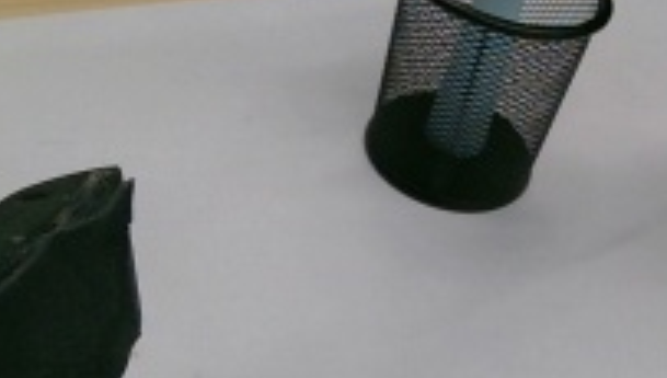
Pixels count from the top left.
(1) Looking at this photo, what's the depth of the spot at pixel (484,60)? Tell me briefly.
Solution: About 0.265 meters from the camera.
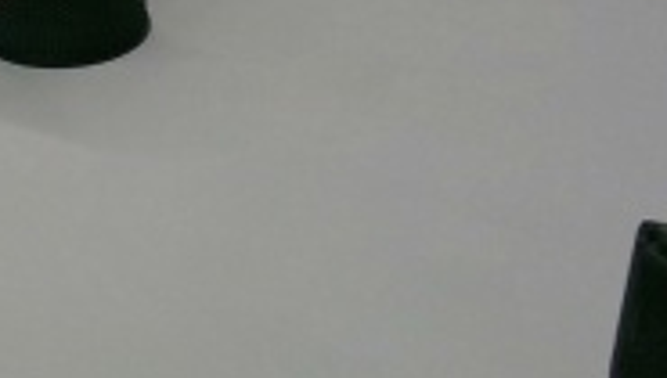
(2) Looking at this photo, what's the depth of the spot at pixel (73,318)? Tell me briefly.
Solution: About 0.219 meters from the camera.
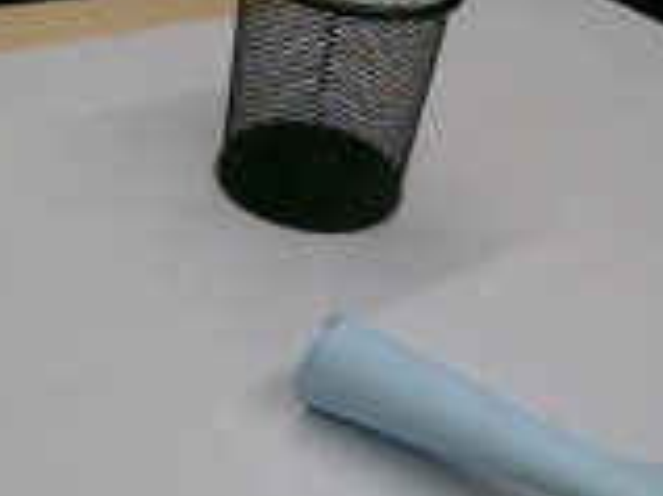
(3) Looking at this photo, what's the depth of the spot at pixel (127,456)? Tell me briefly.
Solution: About 0.263 meters from the camera.
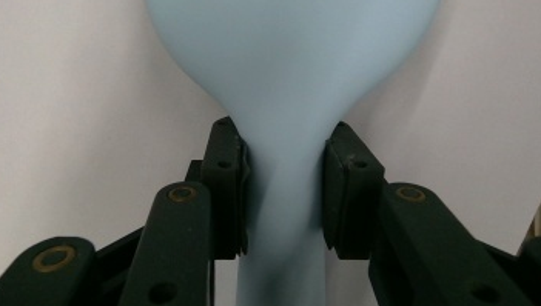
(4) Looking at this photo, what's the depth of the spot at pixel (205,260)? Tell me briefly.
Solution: About 0.055 meters from the camera.
